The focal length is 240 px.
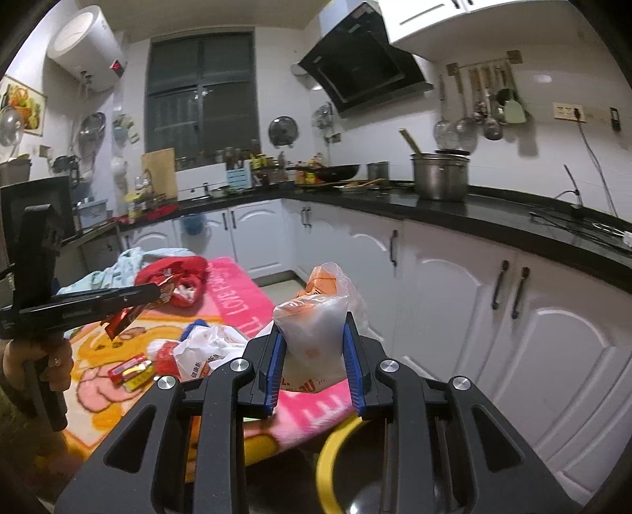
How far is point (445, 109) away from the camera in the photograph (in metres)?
0.92

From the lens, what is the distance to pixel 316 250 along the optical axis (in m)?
1.42

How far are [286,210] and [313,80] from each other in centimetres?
151.5

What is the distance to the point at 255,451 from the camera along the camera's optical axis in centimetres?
22.5

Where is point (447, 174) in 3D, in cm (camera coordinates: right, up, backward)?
(46.1, 29.1, -70.9)

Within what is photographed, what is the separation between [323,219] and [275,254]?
29.43 inches

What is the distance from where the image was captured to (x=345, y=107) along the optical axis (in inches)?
60.49

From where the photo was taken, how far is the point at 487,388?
488mm

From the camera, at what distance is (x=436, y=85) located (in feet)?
2.96

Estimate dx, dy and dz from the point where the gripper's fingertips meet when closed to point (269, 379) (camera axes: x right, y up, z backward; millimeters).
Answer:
(-17, -5, 53)

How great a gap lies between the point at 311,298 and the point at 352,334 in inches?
1.08

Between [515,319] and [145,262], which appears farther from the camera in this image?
[145,262]

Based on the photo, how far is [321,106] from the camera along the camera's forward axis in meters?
1.97

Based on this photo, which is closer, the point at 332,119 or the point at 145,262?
the point at 145,262

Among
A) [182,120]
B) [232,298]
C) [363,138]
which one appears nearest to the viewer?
[232,298]

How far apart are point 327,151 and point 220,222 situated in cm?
116.3

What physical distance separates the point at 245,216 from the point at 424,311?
4.582ft

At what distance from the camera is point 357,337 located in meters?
0.10

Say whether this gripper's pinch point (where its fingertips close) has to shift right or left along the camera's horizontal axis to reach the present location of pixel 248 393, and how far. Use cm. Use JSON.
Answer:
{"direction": "left", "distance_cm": 2.2}

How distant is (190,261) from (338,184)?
3.194 feet

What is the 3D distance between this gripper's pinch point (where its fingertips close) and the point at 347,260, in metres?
1.01

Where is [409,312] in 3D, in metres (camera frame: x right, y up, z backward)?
(0.334, -0.186, -0.792)

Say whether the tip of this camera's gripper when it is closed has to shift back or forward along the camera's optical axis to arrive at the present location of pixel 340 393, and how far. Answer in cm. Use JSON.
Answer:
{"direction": "forward", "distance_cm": 18.2}

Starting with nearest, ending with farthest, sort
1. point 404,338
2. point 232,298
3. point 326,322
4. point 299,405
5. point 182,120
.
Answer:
point 326,322, point 299,405, point 232,298, point 404,338, point 182,120

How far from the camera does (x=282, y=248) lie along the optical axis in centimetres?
189.8

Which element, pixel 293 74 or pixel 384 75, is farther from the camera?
pixel 293 74

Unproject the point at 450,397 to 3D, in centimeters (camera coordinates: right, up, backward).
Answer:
(4.5, -4.5, -6.0)
